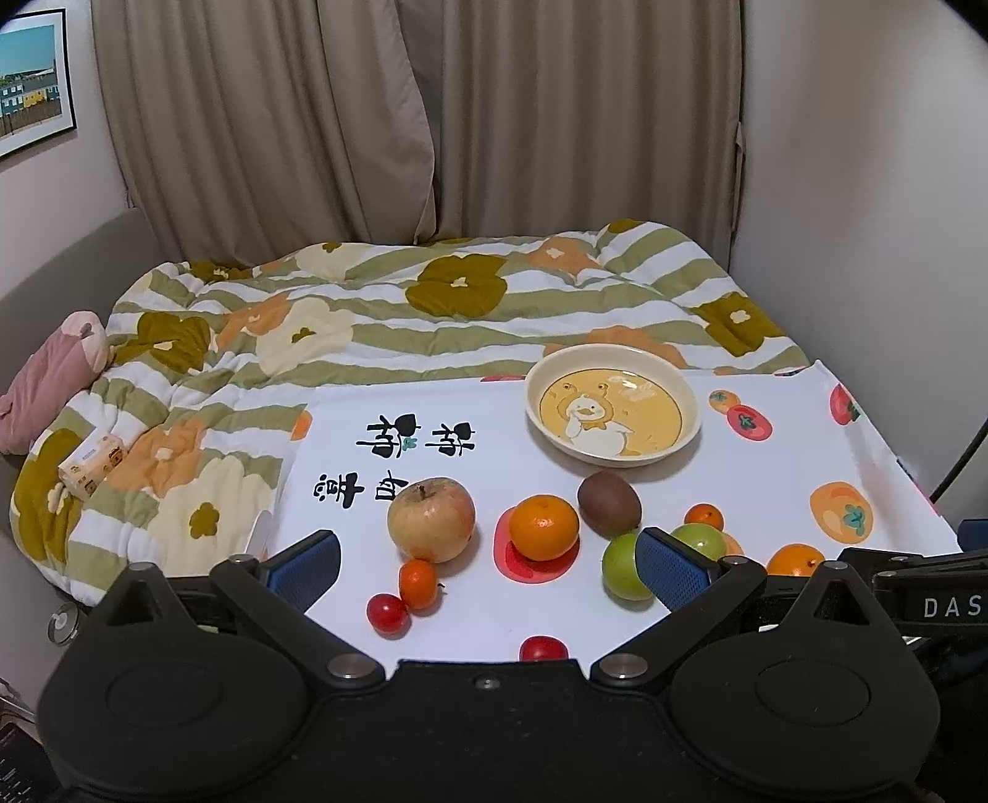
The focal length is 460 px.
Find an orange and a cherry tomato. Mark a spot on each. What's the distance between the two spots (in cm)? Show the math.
Orange: pixel (543, 525), depth ≈ 36.2 cm
Cherry tomato: pixel (386, 611), depth ≈ 32.6 cm
Offset in the image plane ≈ 13.7 cm
Depth offset = 36.2 - 32.6 = 3.6 cm
Total distance = sqrt(offset in the image plane^2 + depth offset^2) = sqrt(13.7^2 + 3.6^2) = 14.2 cm
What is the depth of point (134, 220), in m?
1.16
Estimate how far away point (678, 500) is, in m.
0.42
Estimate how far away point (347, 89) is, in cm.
101.6
